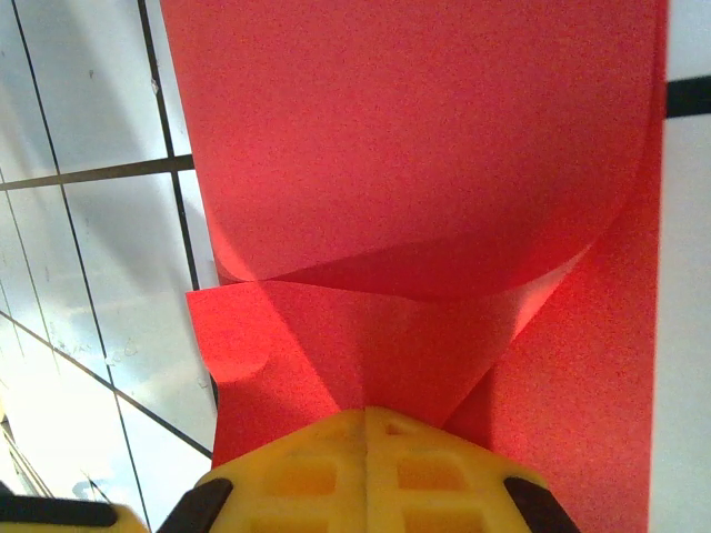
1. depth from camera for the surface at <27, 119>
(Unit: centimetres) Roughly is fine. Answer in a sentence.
The scene depth at the surface at <27, 119> is 19cm.
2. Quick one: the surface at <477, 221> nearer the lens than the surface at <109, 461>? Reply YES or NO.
YES
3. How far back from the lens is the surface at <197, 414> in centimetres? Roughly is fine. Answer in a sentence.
In camera coordinates, the surface at <197, 414> has a depth of 15cm.
